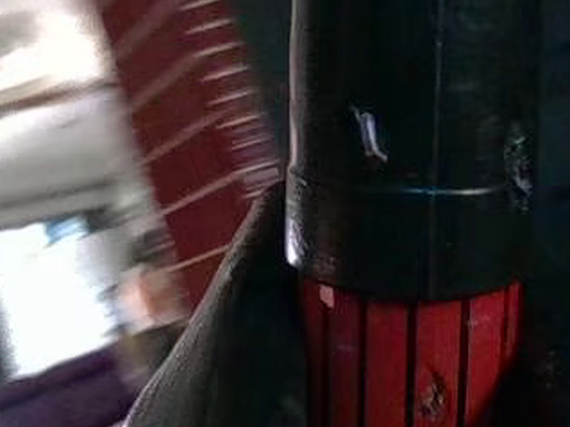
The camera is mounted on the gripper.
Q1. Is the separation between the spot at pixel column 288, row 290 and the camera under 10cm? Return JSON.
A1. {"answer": true}

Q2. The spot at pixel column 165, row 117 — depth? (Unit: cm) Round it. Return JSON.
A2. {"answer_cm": 58}

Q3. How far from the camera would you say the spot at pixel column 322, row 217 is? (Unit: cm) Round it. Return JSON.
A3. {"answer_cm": 6}

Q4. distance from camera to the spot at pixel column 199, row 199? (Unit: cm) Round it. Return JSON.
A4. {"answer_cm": 57}

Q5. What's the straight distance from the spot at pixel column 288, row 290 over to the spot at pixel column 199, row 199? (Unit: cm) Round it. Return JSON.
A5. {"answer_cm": 51}

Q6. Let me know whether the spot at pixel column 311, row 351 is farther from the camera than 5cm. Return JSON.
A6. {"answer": true}

